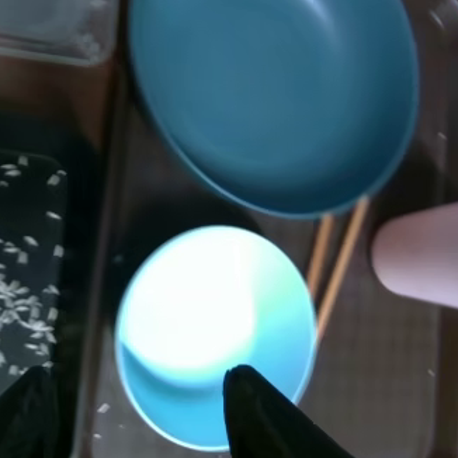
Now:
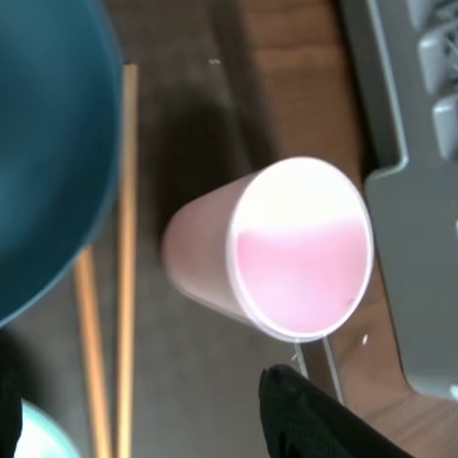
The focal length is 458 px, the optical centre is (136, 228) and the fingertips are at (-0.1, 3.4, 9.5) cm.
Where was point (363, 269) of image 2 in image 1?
out of view
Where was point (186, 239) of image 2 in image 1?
[411, 232]
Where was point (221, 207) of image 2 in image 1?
out of view
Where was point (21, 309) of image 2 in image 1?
[302, 215]
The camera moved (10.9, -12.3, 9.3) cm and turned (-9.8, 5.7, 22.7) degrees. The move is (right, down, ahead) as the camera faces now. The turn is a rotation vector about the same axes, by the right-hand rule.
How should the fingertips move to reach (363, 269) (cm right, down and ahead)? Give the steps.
Match in image 1: out of view, so can't triangulate
Depth ≈ 20.4 cm
Right of the camera = (x - centre x) · depth / focal length = (363 - 136) · 20.4 / 458 = 10.1 cm
Down from the camera = (y - centre y) · depth / focal length = (269 - 228) · 20.4 / 458 = 1.8 cm
Offset = (right, down, depth) - fingertips = (10.1, 1.8, 20.4) - (-0.1, 3.4, 9.5) = (10.2, -1.6, 10.9) cm
Would the fingertips close on that exact spot? no
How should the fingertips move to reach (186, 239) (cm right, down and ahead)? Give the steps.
Match in image 1: (411, 232)
Lens distortion: small
With the camera's turn undone = (411, 232) rotated by (9.8, -5.7, -22.7) degrees = (327, 60)
Shift in y = 60 - 239 = -179 px
Pixels from centre = 60 - 228 = -168 px
Depth = (focal length · move down - pixels from centre · move ahead) / shift = (458 · (-12.3) - (-168) · 9.3) / (-179) = (-5633.4 - (-1562.4)) / (-179) = -4071 / (-179) = 22.7 cm
Right of the camera = (x - centre x) · depth / focal length = (186 - 136) · 22.7 / 458 = 2.5 cm
Down from the camera = (y - centre y) · depth / focal length = (239 - 228) · 22.7 / 458 = 0.5 cm
Offset = (right, down, depth) - fingertips = (2.5, 0.5, 22.7) - (-0.1, 3.4, 9.5) = (2.6, -2.9, 13.2) cm
Would the fingertips close on that exact spot? no
